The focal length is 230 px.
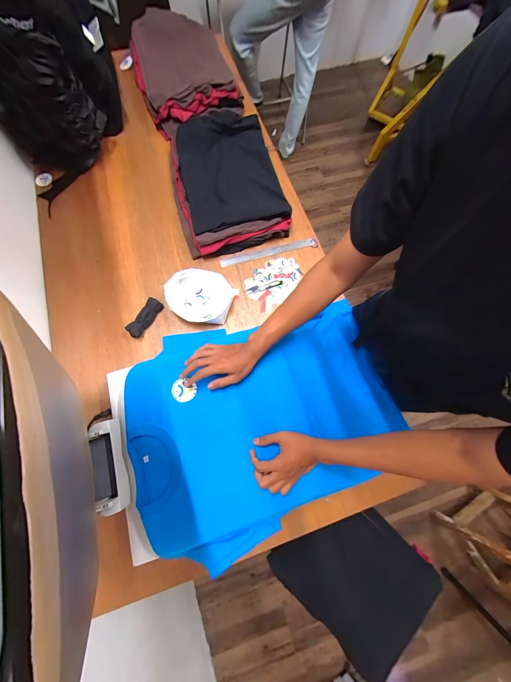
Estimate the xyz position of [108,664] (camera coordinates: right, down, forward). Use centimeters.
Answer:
(-73.3, 160.9, 113.6)

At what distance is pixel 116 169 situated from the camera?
841 millimetres

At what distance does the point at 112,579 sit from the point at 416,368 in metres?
0.798

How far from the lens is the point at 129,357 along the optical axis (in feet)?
2.201

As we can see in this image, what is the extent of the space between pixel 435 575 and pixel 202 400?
0.923 m

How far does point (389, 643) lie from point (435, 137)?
1202 mm

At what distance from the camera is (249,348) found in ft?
1.725

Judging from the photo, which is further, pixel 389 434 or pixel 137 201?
pixel 137 201

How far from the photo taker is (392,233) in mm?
314

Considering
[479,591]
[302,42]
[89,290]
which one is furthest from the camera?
[302,42]

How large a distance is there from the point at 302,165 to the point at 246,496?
2415mm

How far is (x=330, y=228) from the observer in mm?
1727

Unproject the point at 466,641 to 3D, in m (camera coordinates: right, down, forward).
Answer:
(1.034, 1.470, 1.118)

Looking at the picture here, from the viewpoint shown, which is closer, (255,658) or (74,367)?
(74,367)

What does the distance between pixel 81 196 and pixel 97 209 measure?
7.2 cm

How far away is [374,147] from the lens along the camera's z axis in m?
1.872

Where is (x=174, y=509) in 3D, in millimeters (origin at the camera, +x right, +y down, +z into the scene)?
(-169, 353, 478)

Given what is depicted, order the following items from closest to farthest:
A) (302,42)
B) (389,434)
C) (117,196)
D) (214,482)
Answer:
(389,434) → (214,482) → (117,196) → (302,42)

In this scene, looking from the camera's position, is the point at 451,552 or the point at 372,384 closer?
the point at 372,384

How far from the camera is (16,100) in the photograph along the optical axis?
2.098 feet

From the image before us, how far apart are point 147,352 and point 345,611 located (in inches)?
38.24

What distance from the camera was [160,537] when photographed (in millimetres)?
462

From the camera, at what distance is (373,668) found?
670 millimetres
